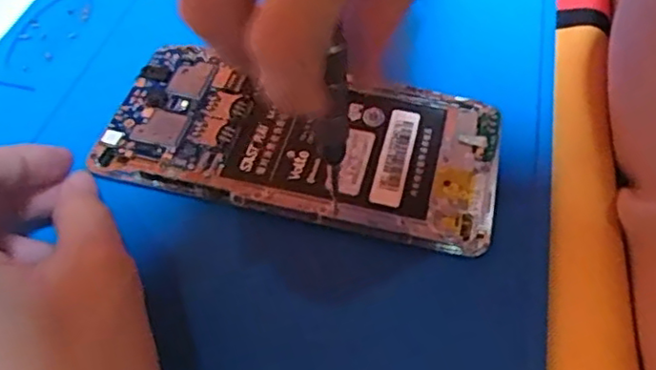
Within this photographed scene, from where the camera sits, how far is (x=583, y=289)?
0.205 metres

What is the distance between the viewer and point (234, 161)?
22.9 cm

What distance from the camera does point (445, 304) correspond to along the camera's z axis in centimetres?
20.1

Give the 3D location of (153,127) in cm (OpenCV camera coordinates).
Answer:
(-6.3, -2.1, 23.3)

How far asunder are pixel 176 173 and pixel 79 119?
56 mm

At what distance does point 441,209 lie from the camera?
0.715ft

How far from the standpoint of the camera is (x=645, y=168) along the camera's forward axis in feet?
0.706

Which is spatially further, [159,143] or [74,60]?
[74,60]

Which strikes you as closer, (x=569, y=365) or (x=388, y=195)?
(x=569, y=365)

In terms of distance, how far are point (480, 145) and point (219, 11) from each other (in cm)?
12.7

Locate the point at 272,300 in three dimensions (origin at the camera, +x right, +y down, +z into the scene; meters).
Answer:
(-0.018, 0.036, 0.201)

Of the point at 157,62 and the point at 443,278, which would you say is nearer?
the point at 443,278

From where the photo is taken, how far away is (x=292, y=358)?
191 mm

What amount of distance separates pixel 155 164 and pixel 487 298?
121mm

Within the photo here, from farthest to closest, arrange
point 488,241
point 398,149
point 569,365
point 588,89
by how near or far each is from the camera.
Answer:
point 588,89
point 398,149
point 488,241
point 569,365

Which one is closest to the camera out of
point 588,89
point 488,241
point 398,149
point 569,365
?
point 569,365

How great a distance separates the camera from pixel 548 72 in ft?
0.869

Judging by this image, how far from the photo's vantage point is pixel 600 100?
258 mm

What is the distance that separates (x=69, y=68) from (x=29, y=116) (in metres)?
0.031

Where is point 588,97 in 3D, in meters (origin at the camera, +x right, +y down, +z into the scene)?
(0.106, -0.035, 0.261)

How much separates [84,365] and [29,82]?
0.513 feet

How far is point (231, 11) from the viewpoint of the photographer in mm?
139

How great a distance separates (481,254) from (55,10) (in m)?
0.211
